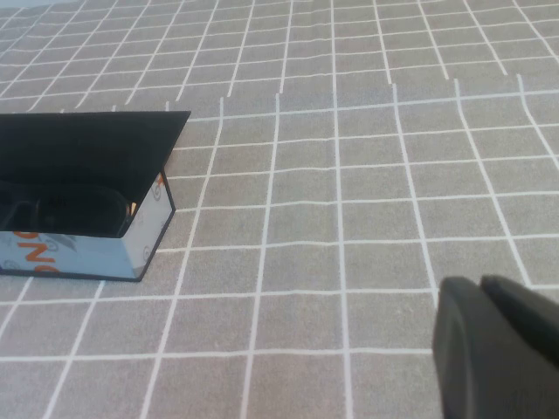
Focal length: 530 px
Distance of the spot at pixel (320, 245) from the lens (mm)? 330 millimeters, roughly.
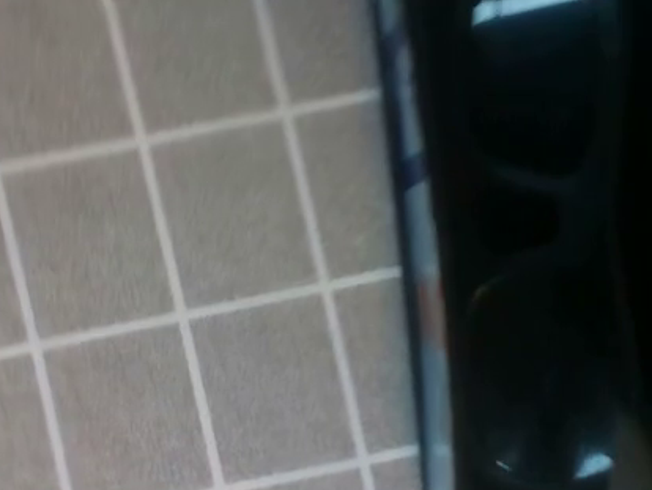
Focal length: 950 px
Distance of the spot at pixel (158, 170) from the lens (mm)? 255 millimeters, roughly.
